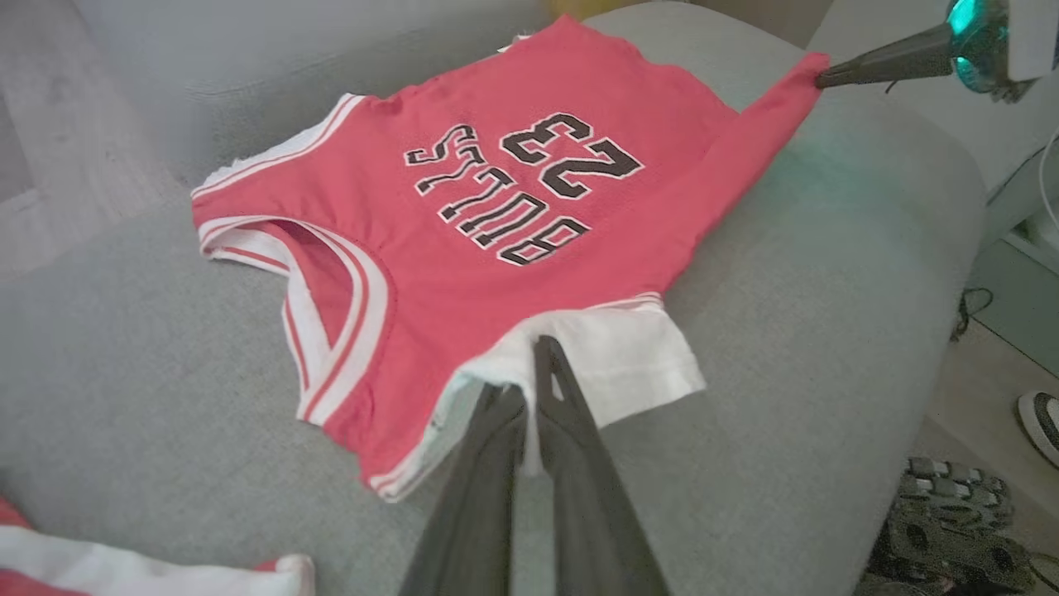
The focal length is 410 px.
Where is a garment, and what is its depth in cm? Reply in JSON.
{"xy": [494, 199], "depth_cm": 28.6}
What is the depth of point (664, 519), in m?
0.21
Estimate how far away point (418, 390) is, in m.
0.21
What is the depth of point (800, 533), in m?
0.22
